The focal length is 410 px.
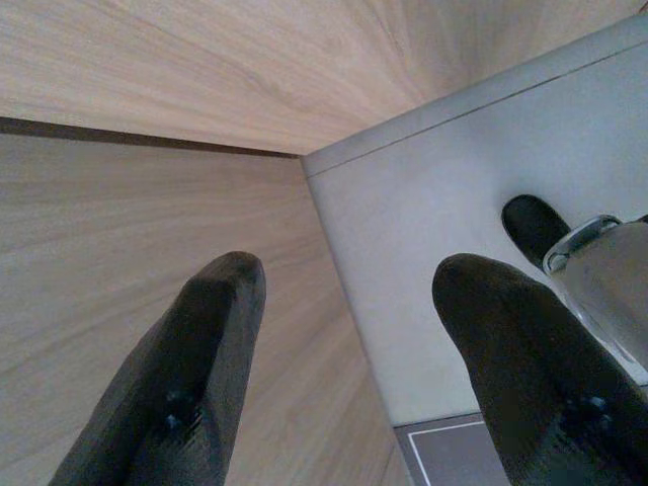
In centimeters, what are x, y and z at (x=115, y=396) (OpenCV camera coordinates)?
(-3.1, 2.3, 6.1)

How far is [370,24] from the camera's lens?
0.290m

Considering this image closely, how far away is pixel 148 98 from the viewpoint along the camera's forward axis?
0.285 m

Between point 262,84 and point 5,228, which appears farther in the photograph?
point 262,84

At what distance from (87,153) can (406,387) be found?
0.624m

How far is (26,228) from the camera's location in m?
0.275

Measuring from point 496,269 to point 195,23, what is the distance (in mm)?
211

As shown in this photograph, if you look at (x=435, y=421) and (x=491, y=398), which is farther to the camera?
(x=435, y=421)

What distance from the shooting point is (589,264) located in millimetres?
292

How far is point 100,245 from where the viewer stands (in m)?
0.321

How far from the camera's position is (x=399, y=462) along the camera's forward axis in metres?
0.773

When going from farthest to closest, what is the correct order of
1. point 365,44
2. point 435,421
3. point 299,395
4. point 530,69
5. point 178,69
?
1. point 435,421
2. point 530,69
3. point 299,395
4. point 365,44
5. point 178,69

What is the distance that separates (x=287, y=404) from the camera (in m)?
0.475

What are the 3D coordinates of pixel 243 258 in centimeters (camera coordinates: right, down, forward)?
(-2.0, 0.3, 9.6)

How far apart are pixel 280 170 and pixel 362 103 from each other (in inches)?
7.82

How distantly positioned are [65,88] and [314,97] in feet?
0.756

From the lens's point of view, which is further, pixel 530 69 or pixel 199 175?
pixel 530 69

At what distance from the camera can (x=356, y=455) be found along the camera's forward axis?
608mm

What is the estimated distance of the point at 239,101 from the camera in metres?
0.350

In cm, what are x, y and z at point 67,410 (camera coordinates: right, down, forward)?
(-17.0, 10.8, 26.6)

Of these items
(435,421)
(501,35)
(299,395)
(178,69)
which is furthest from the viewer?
(435,421)

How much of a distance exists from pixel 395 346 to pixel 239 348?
2.273 ft

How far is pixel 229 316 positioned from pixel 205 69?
24.8 cm
